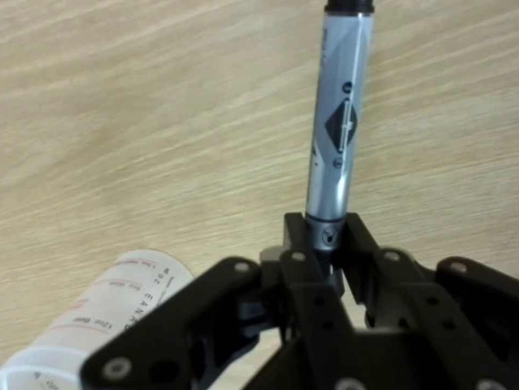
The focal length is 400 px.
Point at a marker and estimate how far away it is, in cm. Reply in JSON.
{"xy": [347, 25], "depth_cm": 12.6}
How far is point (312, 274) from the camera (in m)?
0.116
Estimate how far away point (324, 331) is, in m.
0.087
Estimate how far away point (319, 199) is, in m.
0.149
